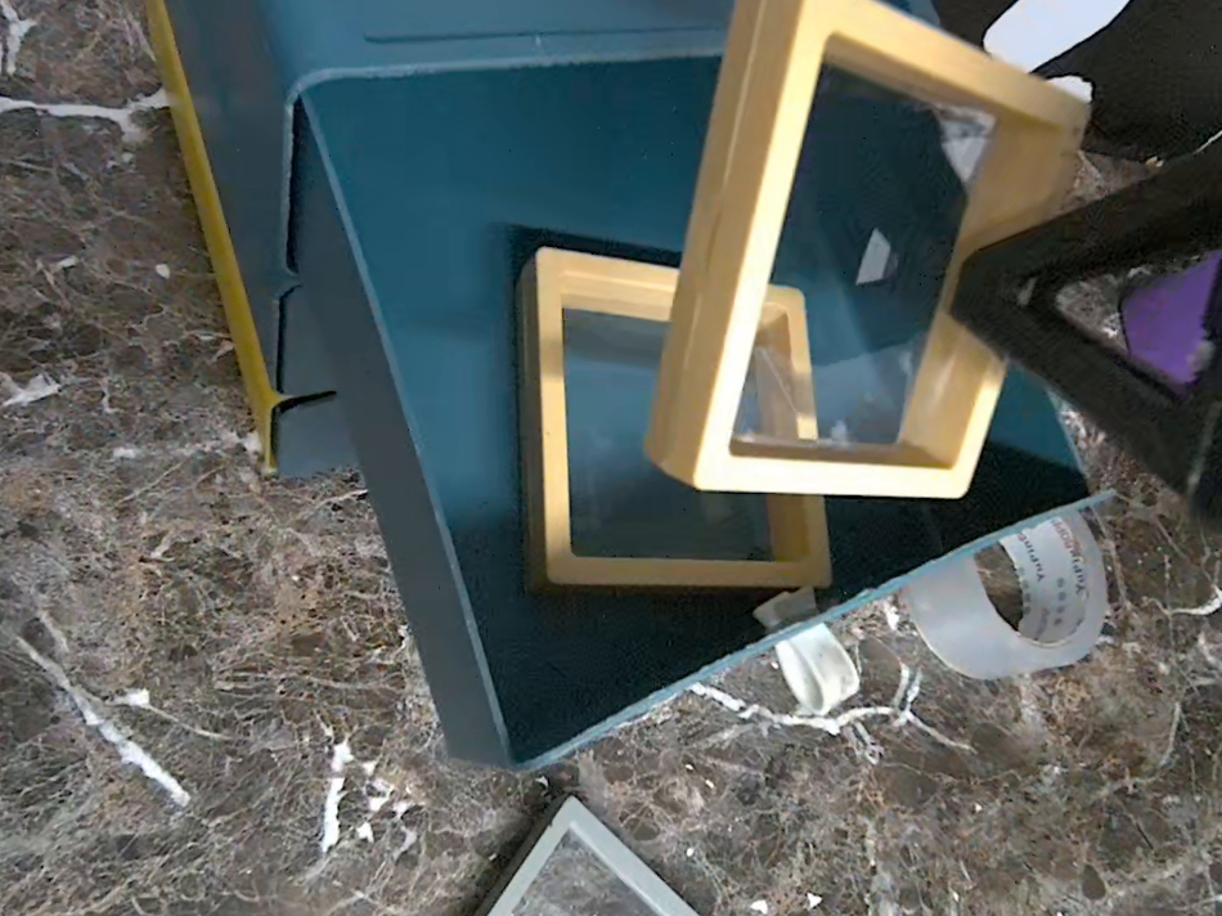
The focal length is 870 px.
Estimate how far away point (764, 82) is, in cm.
15.8
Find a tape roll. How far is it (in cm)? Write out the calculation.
Location: (992, 650)
Opposite edges: (928, 645), (1104, 572)
Apparent size = sqrt((1104 - 928)**2 + (645 - 572)**2) = 191 px
Physical size ~ 10.3 cm
Depth = focal length * physical size / apparent size = 870 * 10.3 / 191 = 46.9 cm
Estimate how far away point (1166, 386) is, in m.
0.17
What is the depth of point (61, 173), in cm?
37.6
